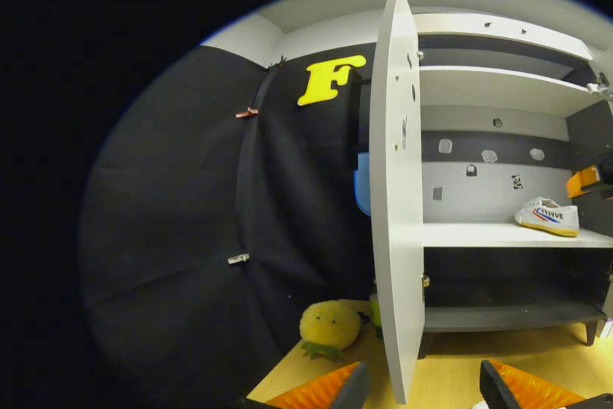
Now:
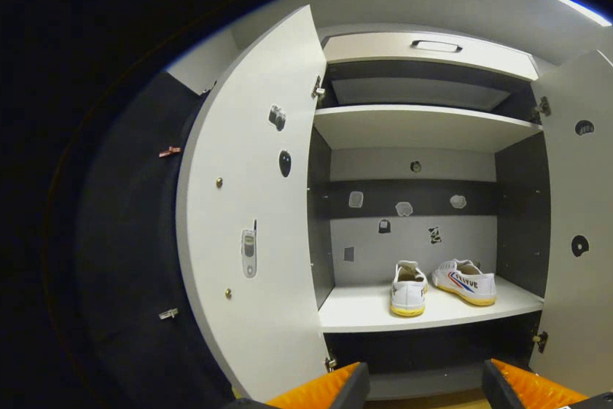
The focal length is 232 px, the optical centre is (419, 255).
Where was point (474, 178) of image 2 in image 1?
[550, 136]
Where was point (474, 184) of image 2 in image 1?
[550, 141]
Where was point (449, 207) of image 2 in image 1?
[529, 158]
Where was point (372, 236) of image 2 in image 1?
[459, 178]
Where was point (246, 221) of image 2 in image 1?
[400, 111]
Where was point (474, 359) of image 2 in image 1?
[550, 300]
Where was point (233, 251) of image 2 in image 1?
[395, 124]
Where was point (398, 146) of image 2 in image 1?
[481, 104]
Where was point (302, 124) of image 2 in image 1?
[416, 69]
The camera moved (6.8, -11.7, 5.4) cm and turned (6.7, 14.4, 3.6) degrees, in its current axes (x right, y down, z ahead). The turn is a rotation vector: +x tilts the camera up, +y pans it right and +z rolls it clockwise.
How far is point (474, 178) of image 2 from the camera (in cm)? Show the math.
Same point in image 1: (550, 136)
Lens distortion: too large to triangulate
Depth by eye ≈ 62.7 cm
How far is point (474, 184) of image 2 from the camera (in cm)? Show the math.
Same point in image 1: (550, 141)
Lens distortion: too large to triangulate
Depth by eye ≈ 63.0 cm
